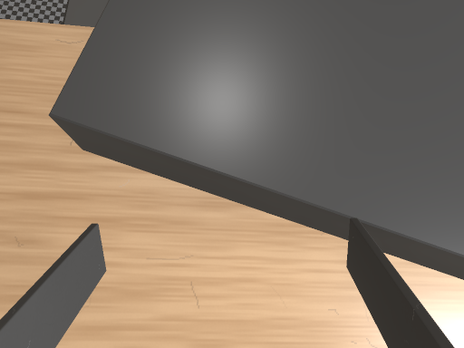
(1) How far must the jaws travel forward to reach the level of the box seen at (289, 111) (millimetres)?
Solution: 25mm
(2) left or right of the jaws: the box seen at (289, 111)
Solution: right
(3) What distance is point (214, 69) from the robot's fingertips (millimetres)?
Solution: 78mm
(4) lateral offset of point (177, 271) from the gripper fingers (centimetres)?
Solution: 2.5cm left
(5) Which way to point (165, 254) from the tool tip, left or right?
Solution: left
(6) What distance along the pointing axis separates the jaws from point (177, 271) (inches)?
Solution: 0.8in
